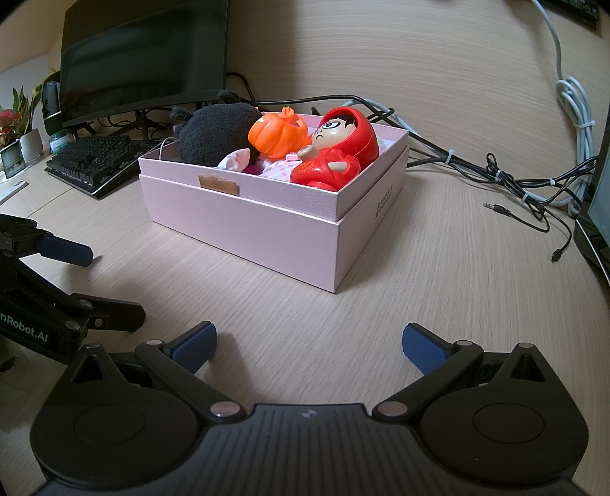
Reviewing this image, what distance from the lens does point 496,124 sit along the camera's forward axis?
30.0cm

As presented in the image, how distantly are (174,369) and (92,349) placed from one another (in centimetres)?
2.9

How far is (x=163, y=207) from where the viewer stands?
8.96 inches

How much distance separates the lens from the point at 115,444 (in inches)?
1.38

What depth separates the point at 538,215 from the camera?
276 mm

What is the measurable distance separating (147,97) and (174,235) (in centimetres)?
37.0

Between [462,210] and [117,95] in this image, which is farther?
[117,95]

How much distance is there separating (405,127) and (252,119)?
0.747ft

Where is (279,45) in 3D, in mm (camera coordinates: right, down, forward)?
(-50, -363, 385)

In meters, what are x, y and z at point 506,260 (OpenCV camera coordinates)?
(0.176, 0.002, 0.209)

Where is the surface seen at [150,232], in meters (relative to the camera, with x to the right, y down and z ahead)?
(-0.149, -0.024, 0.239)

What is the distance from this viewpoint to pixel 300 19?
1.117 feet

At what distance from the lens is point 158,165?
0.660 feet

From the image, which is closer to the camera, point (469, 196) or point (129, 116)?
point (469, 196)

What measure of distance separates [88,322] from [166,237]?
0.421ft

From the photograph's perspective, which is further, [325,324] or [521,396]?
[325,324]

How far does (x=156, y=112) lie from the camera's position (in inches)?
22.10

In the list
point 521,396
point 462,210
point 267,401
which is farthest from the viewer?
point 462,210

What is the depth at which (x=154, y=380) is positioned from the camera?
0.217ft

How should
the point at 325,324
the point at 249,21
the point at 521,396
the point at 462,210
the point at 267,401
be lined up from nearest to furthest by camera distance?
the point at 521,396
the point at 267,401
the point at 325,324
the point at 462,210
the point at 249,21

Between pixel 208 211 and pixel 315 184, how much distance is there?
8.5cm

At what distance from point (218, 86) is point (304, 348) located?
368 millimetres

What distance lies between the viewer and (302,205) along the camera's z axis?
15.5 centimetres
